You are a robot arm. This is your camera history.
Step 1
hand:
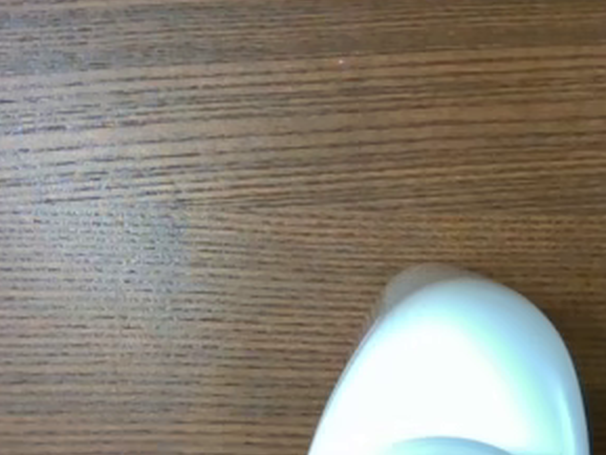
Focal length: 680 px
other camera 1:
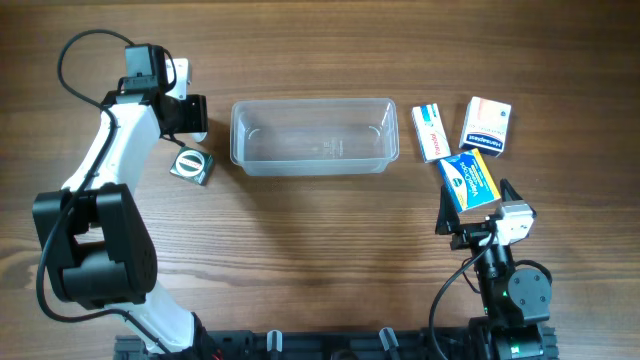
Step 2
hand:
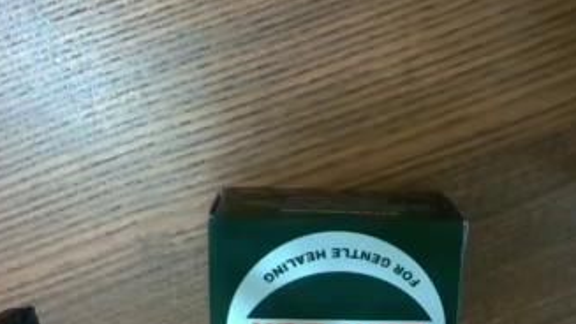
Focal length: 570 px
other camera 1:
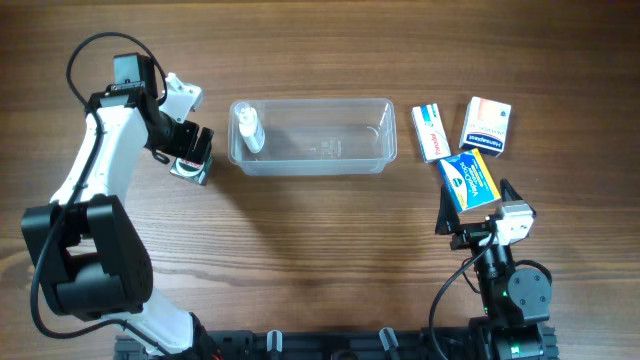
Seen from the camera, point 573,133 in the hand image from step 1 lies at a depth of 160 mm.
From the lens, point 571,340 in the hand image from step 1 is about 158 mm away.
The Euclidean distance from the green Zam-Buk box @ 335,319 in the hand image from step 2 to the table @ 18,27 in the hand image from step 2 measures 116 mm.
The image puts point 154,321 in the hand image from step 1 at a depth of 172 mm.
